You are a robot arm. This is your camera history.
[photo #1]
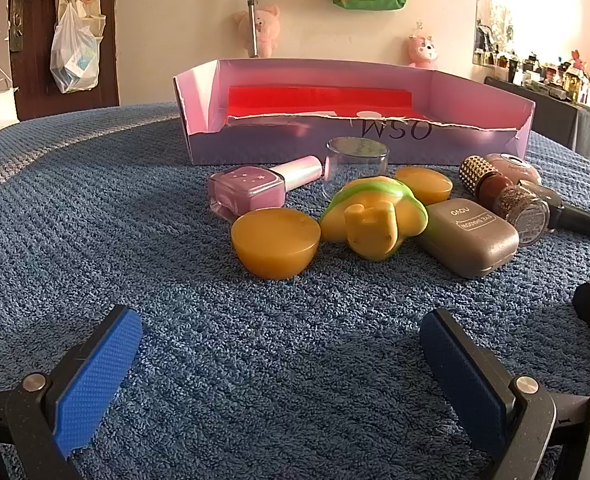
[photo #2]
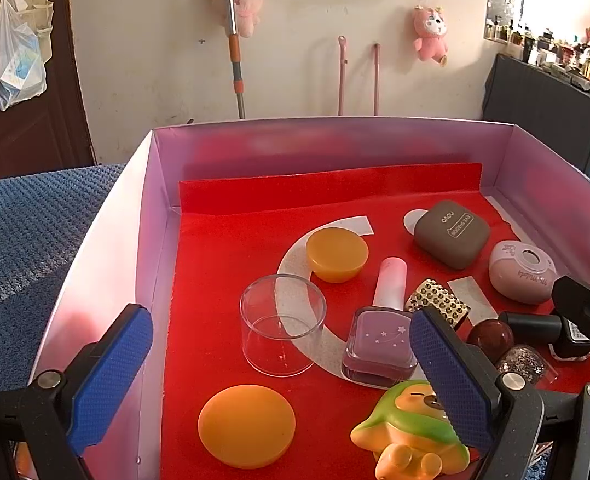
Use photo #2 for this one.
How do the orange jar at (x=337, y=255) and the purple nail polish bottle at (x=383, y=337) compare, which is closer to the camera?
The purple nail polish bottle
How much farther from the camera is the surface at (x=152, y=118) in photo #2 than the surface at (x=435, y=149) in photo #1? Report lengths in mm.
978 millimetres
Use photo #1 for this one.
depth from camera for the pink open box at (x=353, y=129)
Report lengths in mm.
231 millimetres
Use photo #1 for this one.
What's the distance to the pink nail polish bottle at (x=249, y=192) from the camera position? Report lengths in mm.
169 millimetres
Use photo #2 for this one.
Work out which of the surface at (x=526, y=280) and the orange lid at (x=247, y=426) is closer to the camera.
The orange lid at (x=247, y=426)
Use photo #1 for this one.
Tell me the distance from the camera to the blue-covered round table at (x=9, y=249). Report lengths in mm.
140 millimetres
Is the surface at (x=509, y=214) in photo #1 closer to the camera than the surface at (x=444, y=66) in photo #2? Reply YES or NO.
YES
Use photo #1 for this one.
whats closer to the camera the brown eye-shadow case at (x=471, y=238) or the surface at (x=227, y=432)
The surface at (x=227, y=432)
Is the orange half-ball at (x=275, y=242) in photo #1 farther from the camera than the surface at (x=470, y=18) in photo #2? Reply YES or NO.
NO
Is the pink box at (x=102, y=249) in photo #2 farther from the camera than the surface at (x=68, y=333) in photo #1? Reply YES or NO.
YES
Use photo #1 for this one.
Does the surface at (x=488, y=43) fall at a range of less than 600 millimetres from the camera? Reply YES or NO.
NO
